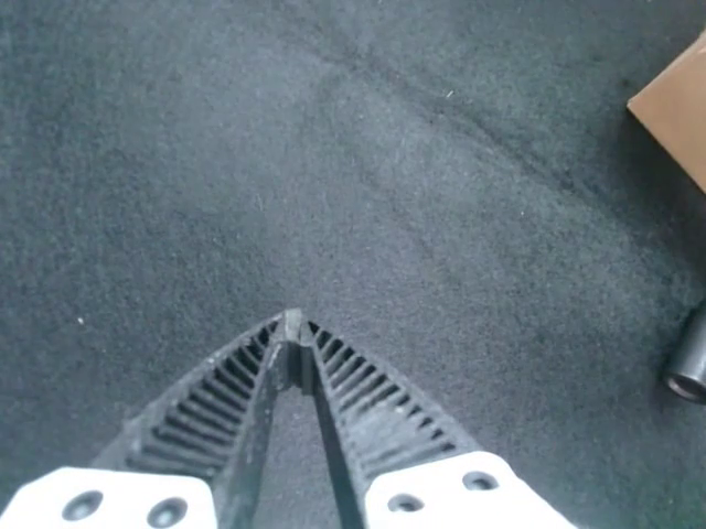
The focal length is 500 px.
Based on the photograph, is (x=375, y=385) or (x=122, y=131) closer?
(x=375, y=385)

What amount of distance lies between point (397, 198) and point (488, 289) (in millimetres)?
45

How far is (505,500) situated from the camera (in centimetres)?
7.5

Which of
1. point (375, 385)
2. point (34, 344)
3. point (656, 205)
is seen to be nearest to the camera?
point (375, 385)

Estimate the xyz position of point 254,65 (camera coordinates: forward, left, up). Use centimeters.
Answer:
(18.4, 3.6, 7.3)

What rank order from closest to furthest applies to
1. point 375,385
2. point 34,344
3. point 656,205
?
point 375,385 < point 34,344 < point 656,205

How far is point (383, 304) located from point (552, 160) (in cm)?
8.9

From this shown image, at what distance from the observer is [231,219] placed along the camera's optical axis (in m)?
0.166

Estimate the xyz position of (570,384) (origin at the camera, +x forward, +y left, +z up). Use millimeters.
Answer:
(168, -73, -40)

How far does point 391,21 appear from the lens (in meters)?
0.198

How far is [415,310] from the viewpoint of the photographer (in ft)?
0.549

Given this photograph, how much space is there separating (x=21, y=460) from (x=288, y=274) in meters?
0.092

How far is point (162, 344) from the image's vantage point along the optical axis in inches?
6.02

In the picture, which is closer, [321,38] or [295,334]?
[295,334]

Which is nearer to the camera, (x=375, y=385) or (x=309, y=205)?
(x=375, y=385)

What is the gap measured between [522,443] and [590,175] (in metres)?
0.104

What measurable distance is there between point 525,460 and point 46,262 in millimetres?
162

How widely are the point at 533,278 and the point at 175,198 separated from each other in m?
0.126

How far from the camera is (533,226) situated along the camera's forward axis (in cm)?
18.2

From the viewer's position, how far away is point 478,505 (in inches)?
2.91

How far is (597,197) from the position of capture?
0.190m

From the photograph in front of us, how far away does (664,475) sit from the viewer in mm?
164

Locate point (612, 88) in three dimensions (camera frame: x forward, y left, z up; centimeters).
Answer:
(20.5, -10.7, 7.2)
